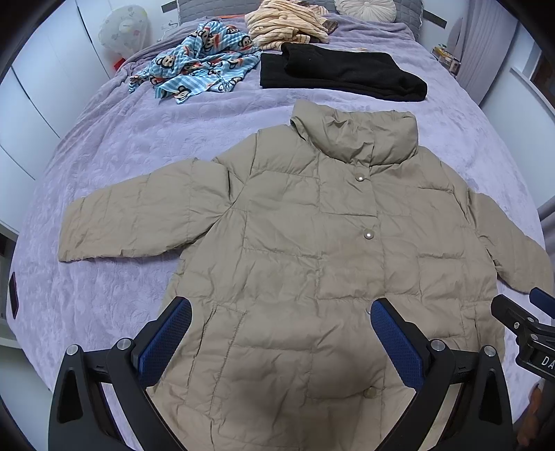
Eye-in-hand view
What's the camera depth reading for pixel (286,109)? (in centimeters) No need to be exact.
40 centimetres
For pixel (281,295) and pixel (315,200), whose distance to the camera is larger?
pixel (315,200)
camera to pixel (130,159) distance pls
(in centimeters) No need to be exact.
38 centimetres
